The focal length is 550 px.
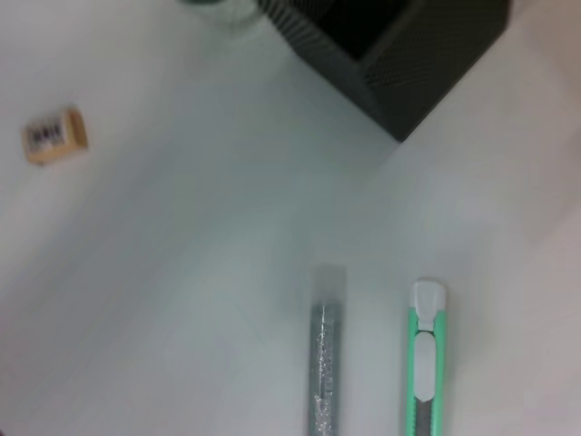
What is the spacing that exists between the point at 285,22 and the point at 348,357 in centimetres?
14.8

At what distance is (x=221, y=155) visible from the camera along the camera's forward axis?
0.923 ft

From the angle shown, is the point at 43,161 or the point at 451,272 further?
the point at 43,161

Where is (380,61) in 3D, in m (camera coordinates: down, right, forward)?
(-0.047, 0.025, 0.165)

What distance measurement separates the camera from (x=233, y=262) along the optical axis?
0.897 feet

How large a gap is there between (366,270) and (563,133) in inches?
4.08

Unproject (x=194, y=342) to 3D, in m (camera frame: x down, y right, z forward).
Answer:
(0.062, -0.051, 0.275)

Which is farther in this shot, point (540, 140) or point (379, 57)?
point (540, 140)

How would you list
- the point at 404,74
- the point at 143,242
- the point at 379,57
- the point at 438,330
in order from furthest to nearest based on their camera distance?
the point at 143,242
the point at 438,330
the point at 404,74
the point at 379,57

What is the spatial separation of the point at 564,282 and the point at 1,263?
0.29 meters

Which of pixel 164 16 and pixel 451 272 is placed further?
pixel 164 16

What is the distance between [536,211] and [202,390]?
17.6 centimetres

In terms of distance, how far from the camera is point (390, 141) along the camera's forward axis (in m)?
0.26

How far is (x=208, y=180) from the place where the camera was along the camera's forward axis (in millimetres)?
282

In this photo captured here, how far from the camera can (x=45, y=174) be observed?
309 mm

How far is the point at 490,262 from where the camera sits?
24.1 centimetres

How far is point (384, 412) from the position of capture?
24.7cm

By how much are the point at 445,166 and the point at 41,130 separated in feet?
0.70

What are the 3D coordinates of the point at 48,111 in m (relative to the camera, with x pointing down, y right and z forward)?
(-0.061, -0.140, 0.313)

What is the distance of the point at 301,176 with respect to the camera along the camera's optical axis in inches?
10.56

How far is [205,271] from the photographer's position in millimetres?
277

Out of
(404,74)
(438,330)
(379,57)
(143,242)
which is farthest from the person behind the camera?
(143,242)

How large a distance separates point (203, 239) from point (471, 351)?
13.7 cm
